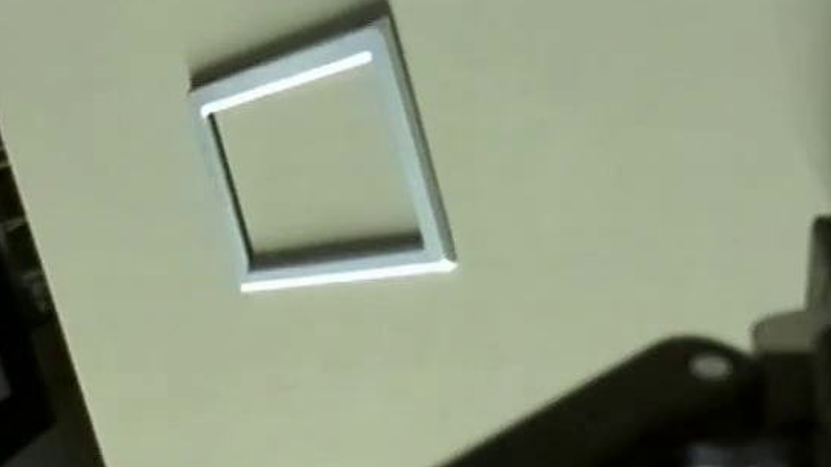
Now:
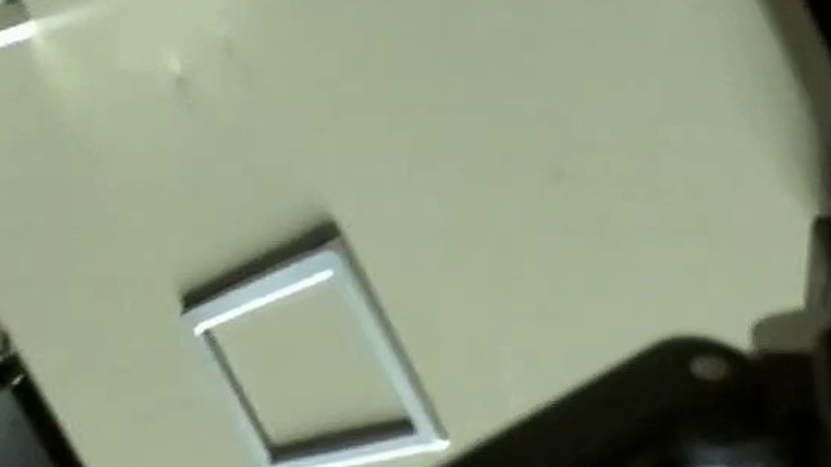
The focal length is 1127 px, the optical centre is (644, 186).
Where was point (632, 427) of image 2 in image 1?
on the gripper
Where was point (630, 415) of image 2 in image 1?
on the gripper
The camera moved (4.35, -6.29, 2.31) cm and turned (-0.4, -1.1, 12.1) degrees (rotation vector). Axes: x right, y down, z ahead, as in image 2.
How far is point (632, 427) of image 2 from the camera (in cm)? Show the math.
Match in image 1: it moves with the camera, so can't triangulate
Estimated depth ≈ 10.8 cm
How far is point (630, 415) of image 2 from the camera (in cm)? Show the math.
Match in image 1: it moves with the camera, so can't triangulate
Estimated depth ≈ 11.1 cm
